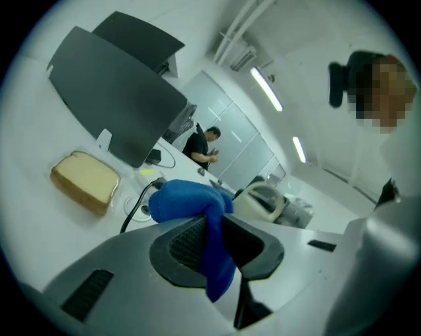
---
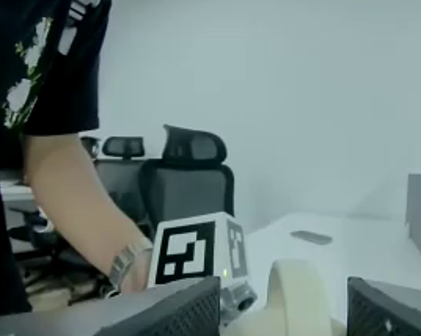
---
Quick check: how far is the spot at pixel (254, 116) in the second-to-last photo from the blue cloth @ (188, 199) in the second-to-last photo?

Approximately 3.20 m

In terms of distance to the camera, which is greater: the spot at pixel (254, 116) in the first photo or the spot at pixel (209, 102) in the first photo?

The spot at pixel (254, 116) in the first photo

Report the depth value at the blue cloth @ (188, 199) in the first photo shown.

Approximately 0.09 m

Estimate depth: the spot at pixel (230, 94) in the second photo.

Approximately 1.59 m

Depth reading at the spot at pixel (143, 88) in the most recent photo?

Approximately 2.15 m

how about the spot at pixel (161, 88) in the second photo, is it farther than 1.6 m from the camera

Yes

